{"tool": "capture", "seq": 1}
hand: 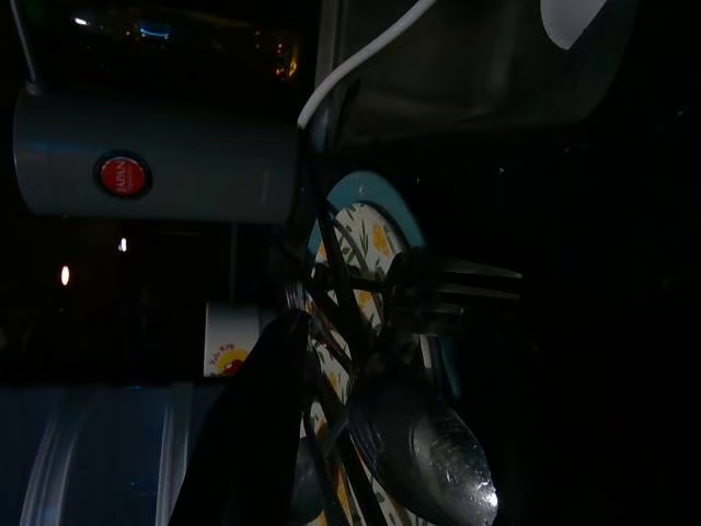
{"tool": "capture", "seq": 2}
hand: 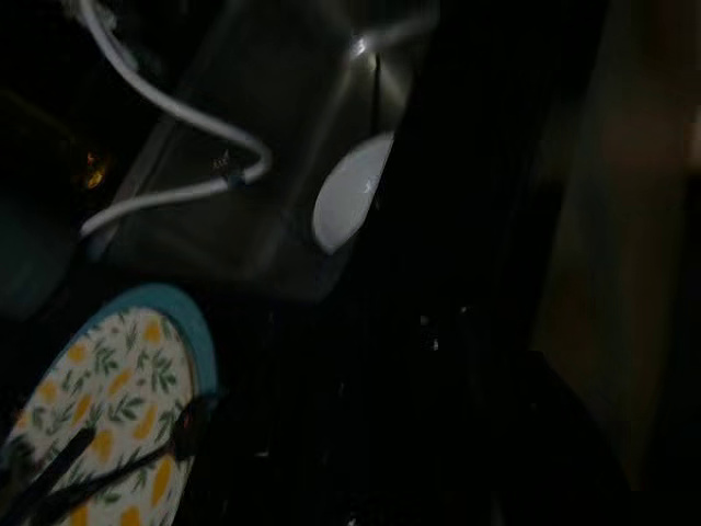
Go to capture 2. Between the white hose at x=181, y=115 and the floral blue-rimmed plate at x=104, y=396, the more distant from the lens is the white hose.
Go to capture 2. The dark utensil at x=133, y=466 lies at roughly 226 mm from the camera.
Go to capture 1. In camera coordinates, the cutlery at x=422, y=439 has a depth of 115 mm.
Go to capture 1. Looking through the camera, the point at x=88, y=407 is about 440 mm away.
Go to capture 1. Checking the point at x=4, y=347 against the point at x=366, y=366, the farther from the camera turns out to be the point at x=4, y=347.
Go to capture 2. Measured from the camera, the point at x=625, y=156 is 208 mm away.
